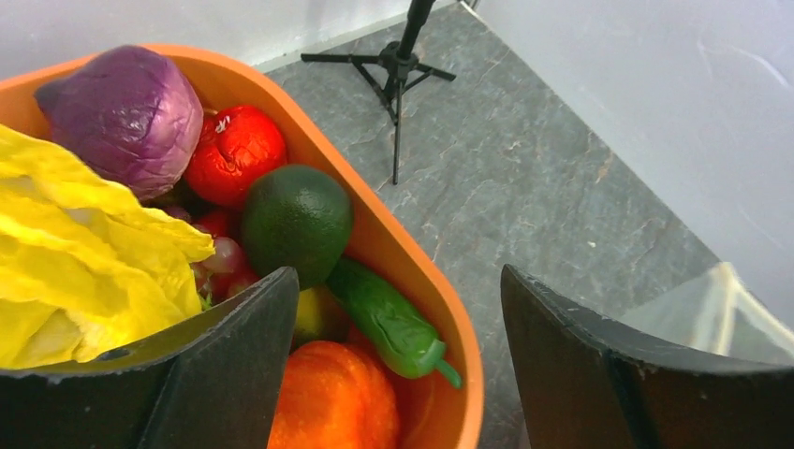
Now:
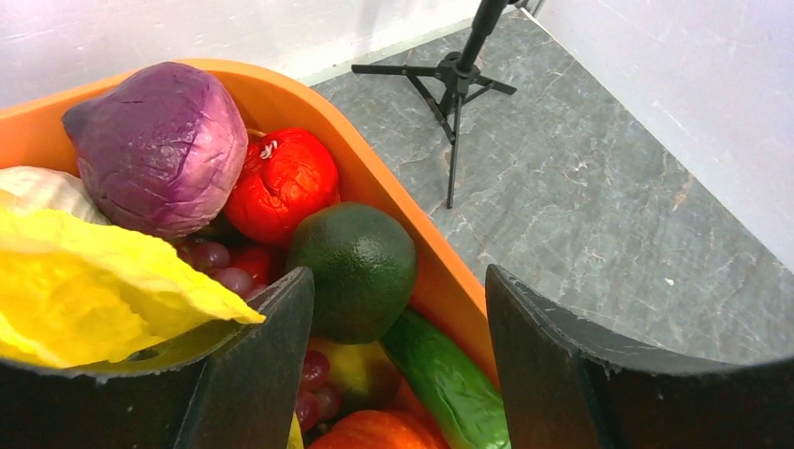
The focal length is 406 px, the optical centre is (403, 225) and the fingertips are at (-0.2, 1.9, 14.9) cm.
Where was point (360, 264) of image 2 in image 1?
[302, 210]
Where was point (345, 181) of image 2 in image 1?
[291, 150]
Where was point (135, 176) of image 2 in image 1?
[108, 136]
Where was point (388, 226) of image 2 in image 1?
[325, 181]
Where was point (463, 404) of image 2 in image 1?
[393, 326]
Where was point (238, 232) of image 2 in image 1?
[197, 196]
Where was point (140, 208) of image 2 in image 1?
[114, 164]
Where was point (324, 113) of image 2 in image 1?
[272, 94]
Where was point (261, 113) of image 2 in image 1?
[214, 94]
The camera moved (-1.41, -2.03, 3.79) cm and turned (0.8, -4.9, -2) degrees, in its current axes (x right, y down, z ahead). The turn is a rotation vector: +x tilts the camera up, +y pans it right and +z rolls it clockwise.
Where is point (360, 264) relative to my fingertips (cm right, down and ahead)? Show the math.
Match in image 1: (302, 210)
Lens distortion: small
Without the rotation = (302, 210) rotated by (-0.8, 4.9, 2) degrees = (339, 213)
Disparity in y = 213 − 264 = -51 px
Pixels from centre = 213 − 225 = -12 px
Depth = (focal length × move down − pixels from centre × move ahead) ÷ disparity = (406 × (-2.03) − (-12) × 3.79) ÷ (-51) = (-824.18 − (-45.48)) ÷ (-51) = -778.7 ÷ (-51) = 15.3 cm
Right of the camera = (x − centre x) × depth ÷ focal length = (360 − 403) × 15.3 ÷ 406 = -1.6 cm
Down from the camera = (y − centre y) × depth ÷ focal length = (264 − 225) × 15.3 ÷ 406 = 1.5 cm
From the fingertips = (right, down, depth) − fingertips = (-1.6, 1.5, 15.3) − (-0.2, 1.9, 14.9) = (-1.4, -0.4, 0.4) cm
Would the fingertips close on that exact spot? maybe
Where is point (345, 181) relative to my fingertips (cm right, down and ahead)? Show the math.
Match in image 1: (291, 150)
Lens distortion: small
Without the rotation = (291, 150) rotated by (-0.8, 4.9, 2) degrees = (330, 154)
Disparity in y = 154 − 181 = -27 px
Pixels from centre = 154 − 225 = -71 px
Depth = (focal length × move down − pixels from centre × move ahead) ÷ disparity = (406 × (-2.03) − (-71) × 3.79) ÷ (-27) = (-824.18 − (-269.09)) ÷ (-27) = -555.09 ÷ (-27) = 20.6 cm
Right of the camera = (x − centre x) × depth ÷ focal length = (345 − 403) × 20.6 ÷ 406 = -2.9 cm
Down from the camera = (y − centre y) × depth ÷ focal length = (181 − 225) × 20.6 ÷ 406 = -2.2 cm
From the fingertips = (right, down, depth) − fingertips = (-2.9, -2.2, 20.6) − (-0.2, 1.9, 14.9) = (-2.7, -4.1, 5.7) cm
Would the fingertips close on that exact spot? no
